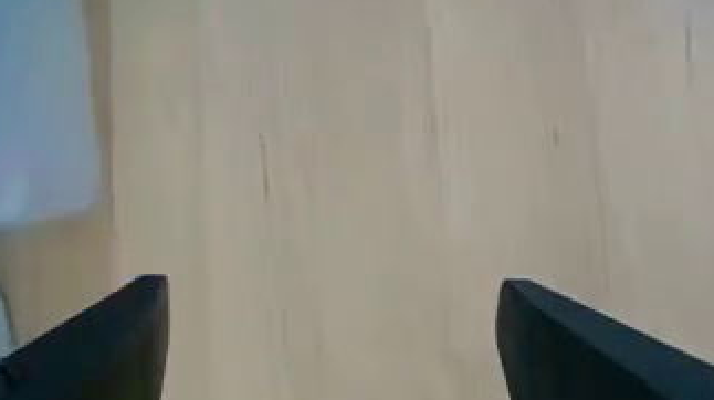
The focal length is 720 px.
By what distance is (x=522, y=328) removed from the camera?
0.329ft

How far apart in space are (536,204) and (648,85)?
0.047m

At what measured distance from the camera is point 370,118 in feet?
0.822

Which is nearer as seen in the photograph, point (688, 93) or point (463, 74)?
point (688, 93)

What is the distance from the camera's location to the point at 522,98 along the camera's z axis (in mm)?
231

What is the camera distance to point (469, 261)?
235mm

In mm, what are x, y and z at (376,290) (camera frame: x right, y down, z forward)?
(6, 31, 246)

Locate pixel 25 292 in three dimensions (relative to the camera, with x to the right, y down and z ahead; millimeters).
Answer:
(-151, 42, 309)

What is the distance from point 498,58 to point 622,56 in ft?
0.118

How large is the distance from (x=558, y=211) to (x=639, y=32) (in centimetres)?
5.7

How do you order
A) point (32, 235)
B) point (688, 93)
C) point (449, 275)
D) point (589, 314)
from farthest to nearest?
point (32, 235)
point (449, 275)
point (688, 93)
point (589, 314)

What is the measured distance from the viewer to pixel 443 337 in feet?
0.775

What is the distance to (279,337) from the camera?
25.9cm

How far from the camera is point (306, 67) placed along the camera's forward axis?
0.262m

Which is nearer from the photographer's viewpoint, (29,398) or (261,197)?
(29,398)

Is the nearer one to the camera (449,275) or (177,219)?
(449,275)

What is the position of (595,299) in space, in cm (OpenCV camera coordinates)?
(6.9, 2.9, 22.0)

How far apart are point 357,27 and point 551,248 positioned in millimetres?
100

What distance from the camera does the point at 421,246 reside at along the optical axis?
0.241 meters

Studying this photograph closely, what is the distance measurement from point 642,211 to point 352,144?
0.093m

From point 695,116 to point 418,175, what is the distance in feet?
0.267

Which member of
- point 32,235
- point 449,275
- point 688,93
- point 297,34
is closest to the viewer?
point 688,93

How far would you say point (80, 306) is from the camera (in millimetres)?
296
